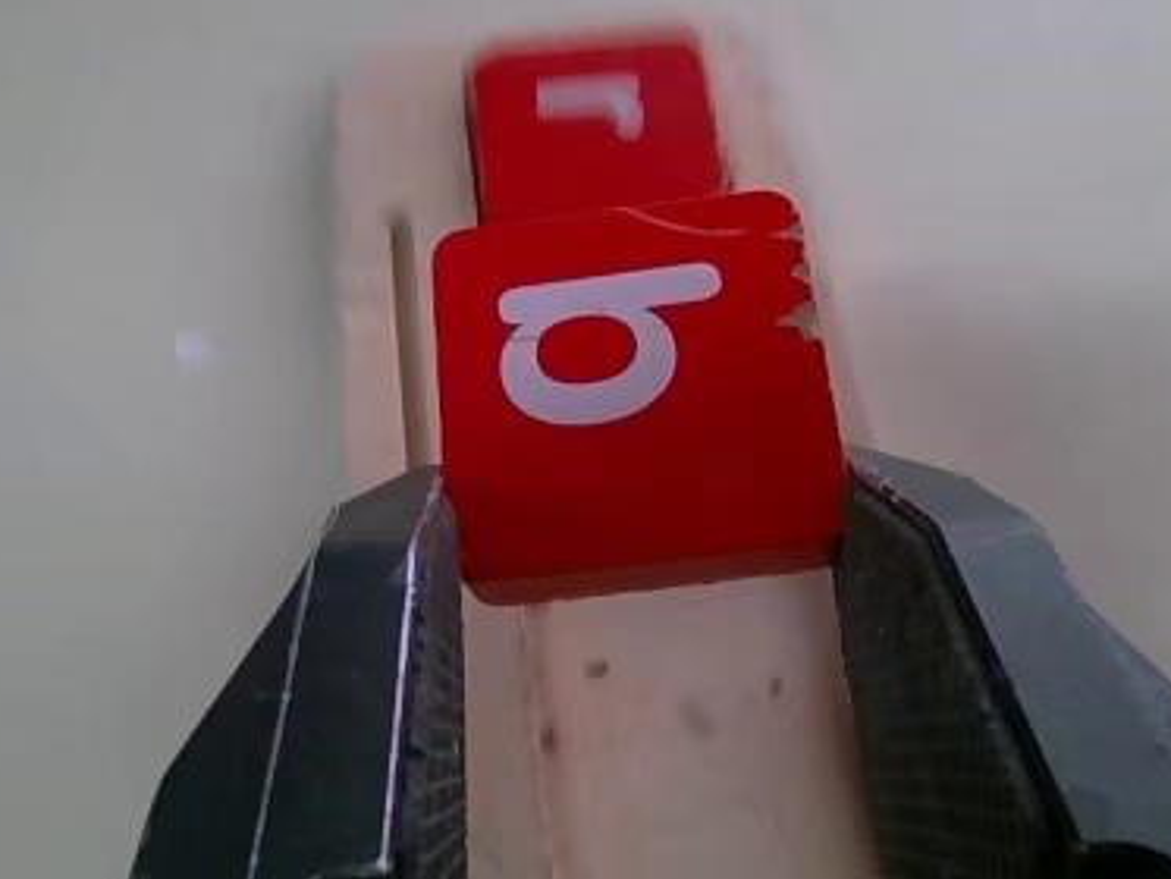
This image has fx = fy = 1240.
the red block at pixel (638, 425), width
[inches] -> approximately 1.2 in
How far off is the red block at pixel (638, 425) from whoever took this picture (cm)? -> approximately 9.7 cm
